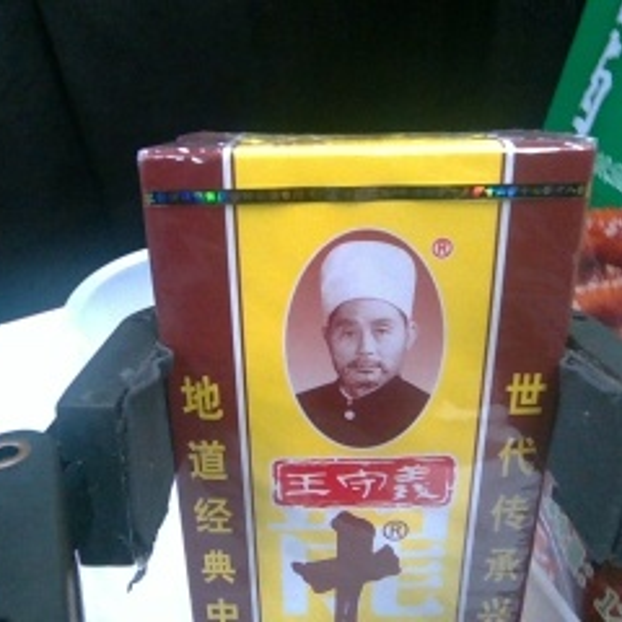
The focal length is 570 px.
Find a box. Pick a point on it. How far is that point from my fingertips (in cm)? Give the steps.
Where the fingertips would meet: pixel (346, 343), depth: about 11.2 cm
Box: pixel (392, 291), depth: about 7.9 cm
Ahead = object depth - fingertip depth = 7.9 - 11.2 = -3.3 cm
Right of the fingertips: about 0.4 cm
Down from the fingertips: about -0.9 cm
Total distance = sqrt(ahead^2 + right^2 + down^2) = sqrt((-3.3)^2 + 0.4^2 + (-0.9)^2) = 3.4 cm
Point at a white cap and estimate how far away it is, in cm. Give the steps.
Position in the image: (366, 265)
Edge pixels: (322, 277), (412, 280)
Size in pixels = sqrt((412 - 322)^2 + (280 - 277)^2) = 90 px
Real size: about 1.3 cm
Distance = focal length * real size / size in pixels = 570 * 1.3 / 90 = 8.2 cm
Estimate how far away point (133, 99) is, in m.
0.996
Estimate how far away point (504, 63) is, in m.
1.181
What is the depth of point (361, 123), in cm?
117.8
